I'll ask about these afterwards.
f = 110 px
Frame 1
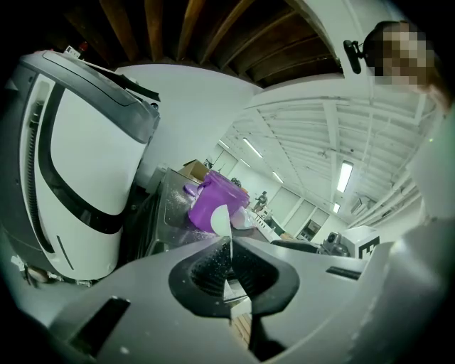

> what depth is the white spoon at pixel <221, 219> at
Maybe 0.14m.
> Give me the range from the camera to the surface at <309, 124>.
Estimated at 1.55m.
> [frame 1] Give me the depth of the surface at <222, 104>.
Looks like 1.34m.
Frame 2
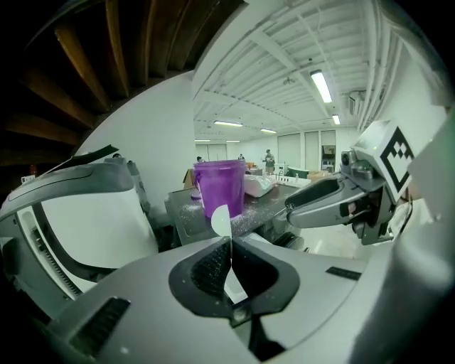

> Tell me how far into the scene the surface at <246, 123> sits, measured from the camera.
4.17m.
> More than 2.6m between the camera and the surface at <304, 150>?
Yes.
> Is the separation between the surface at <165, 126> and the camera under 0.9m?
No.
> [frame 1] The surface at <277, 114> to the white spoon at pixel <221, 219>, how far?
About 2.54m, straight-line.
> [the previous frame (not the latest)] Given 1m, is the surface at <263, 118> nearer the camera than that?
No.
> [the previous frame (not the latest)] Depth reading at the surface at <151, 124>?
0.32m.
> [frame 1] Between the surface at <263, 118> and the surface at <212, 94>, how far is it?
~1.61m
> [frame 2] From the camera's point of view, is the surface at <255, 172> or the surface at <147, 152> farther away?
The more distant is the surface at <255, 172>.
